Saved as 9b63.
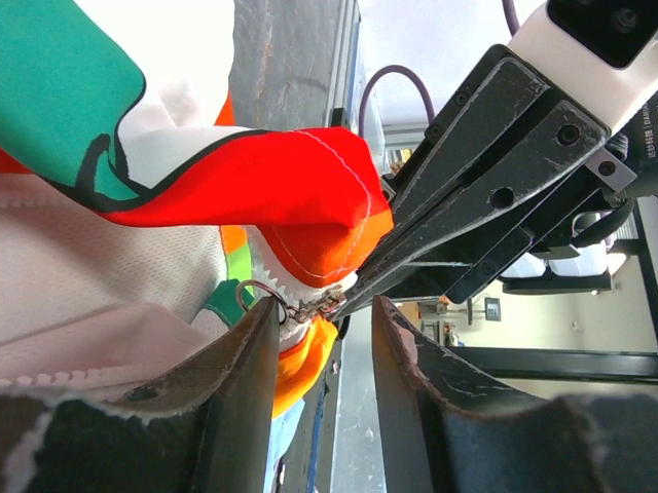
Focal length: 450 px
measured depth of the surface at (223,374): 8.3 centimeters
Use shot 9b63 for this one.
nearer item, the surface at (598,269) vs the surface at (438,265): the surface at (438,265)
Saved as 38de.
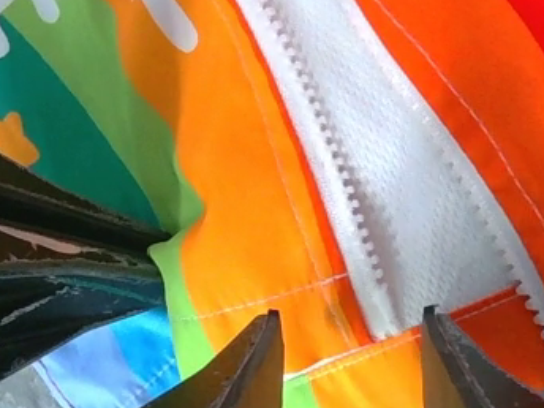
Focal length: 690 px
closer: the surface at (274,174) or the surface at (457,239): the surface at (457,239)
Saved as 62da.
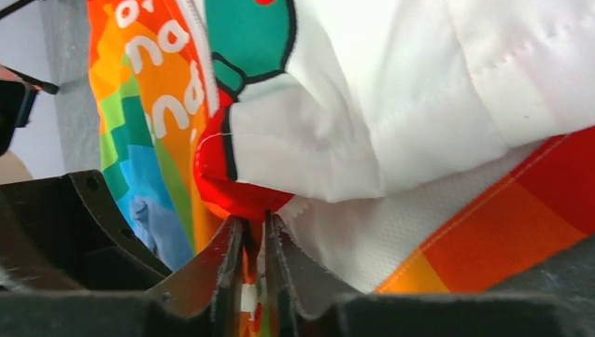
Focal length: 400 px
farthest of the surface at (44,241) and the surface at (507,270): the surface at (44,241)
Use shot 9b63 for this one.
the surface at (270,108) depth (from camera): 26.6 centimeters
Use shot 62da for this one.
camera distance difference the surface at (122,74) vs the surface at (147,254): 10.0 centimeters
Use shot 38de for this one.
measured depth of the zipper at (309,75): 15.5 centimeters
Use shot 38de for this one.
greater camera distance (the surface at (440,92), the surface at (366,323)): the surface at (366,323)
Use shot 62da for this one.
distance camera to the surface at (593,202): 9.9 centimeters
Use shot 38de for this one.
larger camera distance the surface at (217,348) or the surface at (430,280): the surface at (217,348)
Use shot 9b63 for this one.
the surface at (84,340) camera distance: 11.9 centimeters
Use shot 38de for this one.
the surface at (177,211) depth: 18.8 centimeters
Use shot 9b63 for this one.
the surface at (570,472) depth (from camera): 3.2 centimeters
